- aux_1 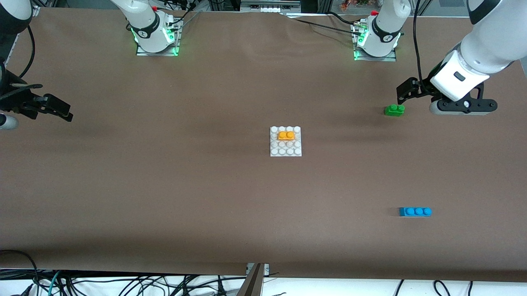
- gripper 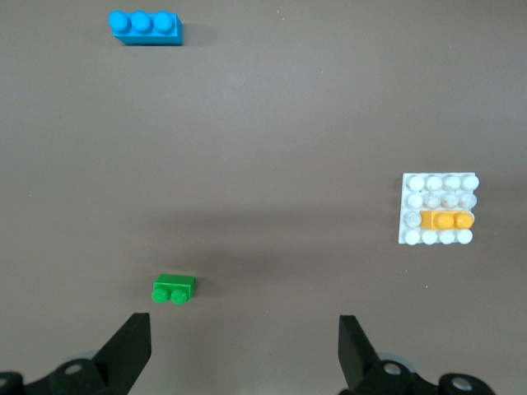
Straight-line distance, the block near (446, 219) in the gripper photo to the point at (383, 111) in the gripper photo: 20.4 cm.
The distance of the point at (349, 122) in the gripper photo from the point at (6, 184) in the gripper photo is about 58.5 cm.
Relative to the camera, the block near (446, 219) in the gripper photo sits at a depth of 51.1 cm.
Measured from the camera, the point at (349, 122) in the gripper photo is 53.3 cm away.
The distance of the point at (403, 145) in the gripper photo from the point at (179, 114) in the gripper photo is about 37.9 cm.
